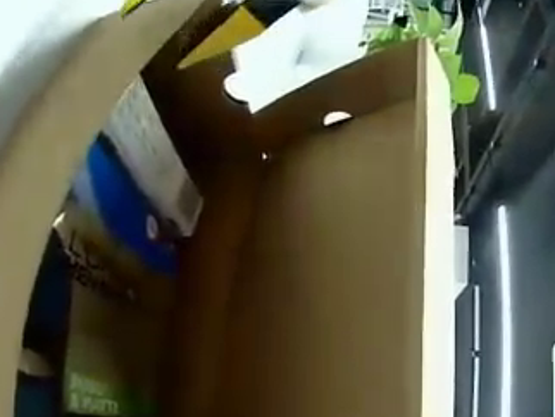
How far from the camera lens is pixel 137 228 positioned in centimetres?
19.0

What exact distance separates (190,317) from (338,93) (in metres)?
0.162

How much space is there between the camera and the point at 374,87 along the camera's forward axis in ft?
0.662

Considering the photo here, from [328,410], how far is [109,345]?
111mm

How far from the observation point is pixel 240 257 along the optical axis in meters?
0.231

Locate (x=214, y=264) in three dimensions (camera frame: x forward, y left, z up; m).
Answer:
(0.231, 0.041, -0.034)

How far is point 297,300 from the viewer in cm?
18.1

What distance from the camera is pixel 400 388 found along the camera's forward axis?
0.120m

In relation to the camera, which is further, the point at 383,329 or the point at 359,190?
the point at 359,190

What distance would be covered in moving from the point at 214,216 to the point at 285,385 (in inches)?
5.00

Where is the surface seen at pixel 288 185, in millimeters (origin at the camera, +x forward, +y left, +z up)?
(234, -7, 15)

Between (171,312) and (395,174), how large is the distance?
0.154 metres

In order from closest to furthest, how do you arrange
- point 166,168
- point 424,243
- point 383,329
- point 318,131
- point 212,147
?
point 424,243 < point 383,329 < point 166,168 < point 318,131 < point 212,147

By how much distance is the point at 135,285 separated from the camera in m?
0.185

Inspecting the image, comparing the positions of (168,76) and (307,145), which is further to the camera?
(307,145)

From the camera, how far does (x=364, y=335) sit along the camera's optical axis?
0.473 ft

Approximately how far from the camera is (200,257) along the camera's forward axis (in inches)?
9.25

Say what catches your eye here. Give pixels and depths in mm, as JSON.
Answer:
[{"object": "shoe box", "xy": [335, 383], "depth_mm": 143}]
